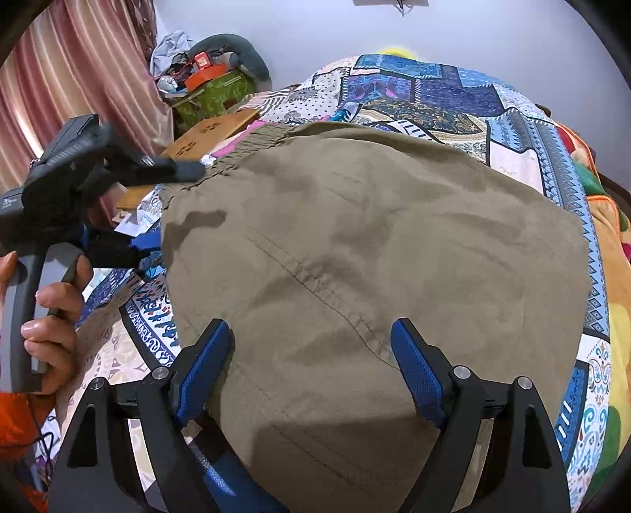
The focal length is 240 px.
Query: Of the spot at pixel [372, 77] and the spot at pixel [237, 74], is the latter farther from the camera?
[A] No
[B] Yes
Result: [B]
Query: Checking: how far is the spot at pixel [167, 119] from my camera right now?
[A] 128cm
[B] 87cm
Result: [A]
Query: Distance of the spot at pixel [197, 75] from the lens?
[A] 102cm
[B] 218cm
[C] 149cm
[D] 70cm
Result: [A]
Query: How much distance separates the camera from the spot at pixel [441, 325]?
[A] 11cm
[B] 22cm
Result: [A]
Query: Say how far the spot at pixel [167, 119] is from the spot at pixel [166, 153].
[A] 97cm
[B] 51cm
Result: [A]
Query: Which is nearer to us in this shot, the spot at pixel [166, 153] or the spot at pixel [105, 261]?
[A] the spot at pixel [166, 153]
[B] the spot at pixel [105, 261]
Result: [B]
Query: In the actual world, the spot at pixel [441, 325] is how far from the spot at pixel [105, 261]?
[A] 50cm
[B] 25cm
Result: [B]
